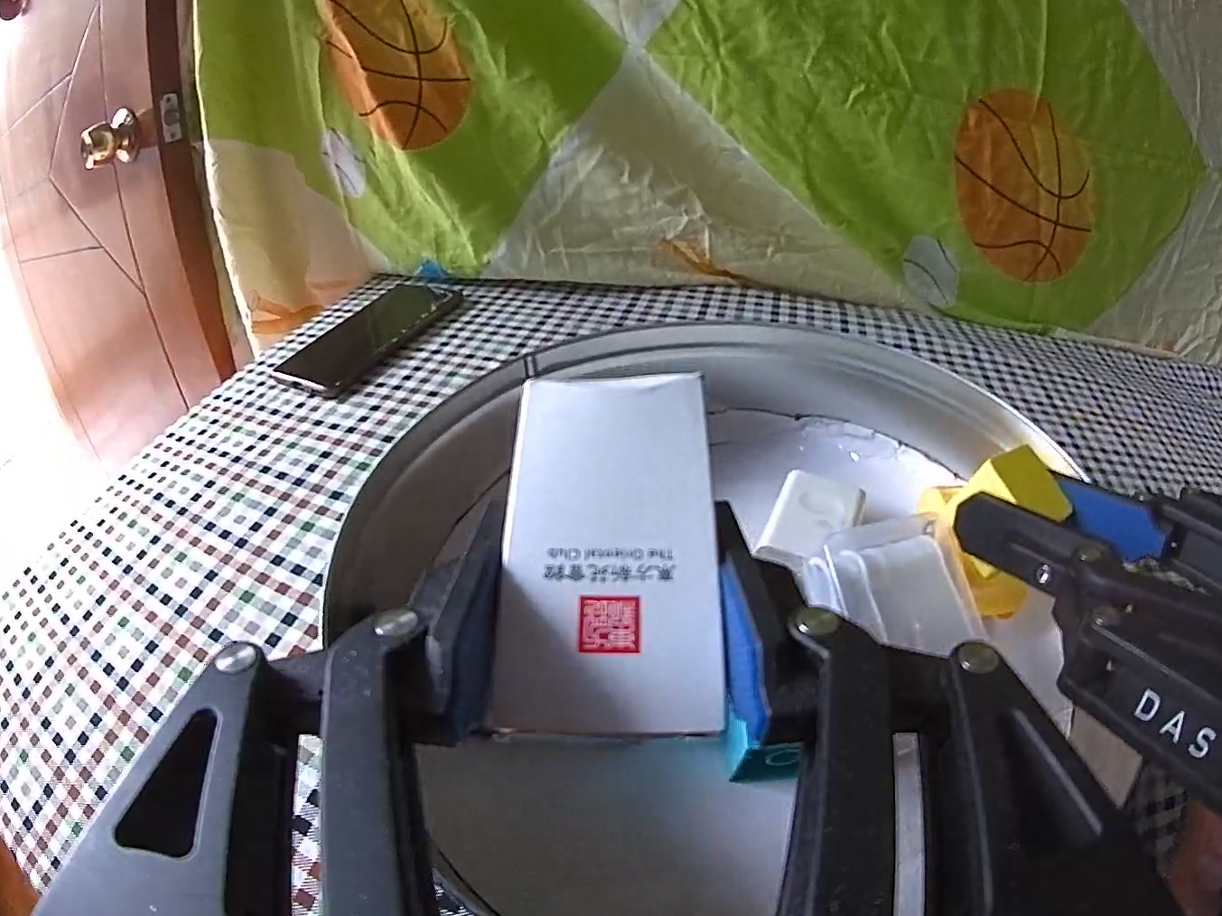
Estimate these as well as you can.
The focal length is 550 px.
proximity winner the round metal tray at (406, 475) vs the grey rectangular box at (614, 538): the grey rectangular box
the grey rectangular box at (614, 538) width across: 1.6 inches
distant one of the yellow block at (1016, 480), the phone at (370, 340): the phone
